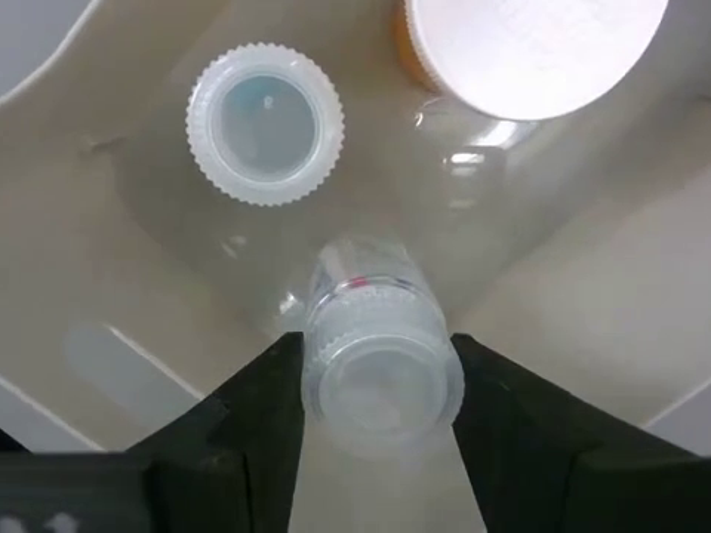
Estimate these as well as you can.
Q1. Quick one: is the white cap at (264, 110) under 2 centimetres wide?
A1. No

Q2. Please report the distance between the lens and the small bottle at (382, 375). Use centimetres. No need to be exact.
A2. 9 centimetres

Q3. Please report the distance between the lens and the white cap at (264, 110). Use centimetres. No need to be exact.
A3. 10 centimetres

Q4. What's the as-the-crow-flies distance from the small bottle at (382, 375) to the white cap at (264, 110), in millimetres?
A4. 58 millimetres

